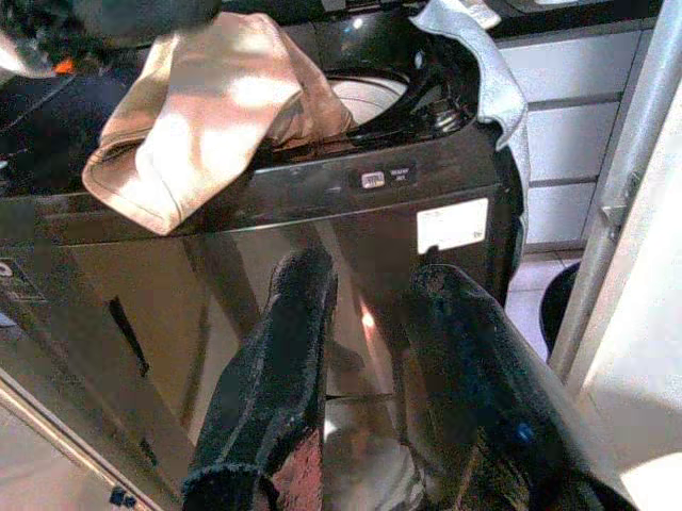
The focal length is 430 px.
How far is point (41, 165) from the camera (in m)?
0.428
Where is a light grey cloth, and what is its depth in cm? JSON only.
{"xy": [486, 64], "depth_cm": 34.8}
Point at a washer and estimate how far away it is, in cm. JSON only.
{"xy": [320, 212], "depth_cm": 37.0}
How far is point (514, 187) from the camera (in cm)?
36.7
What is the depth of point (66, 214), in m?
0.388
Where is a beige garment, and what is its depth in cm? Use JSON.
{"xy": [201, 105], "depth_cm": 30.8}
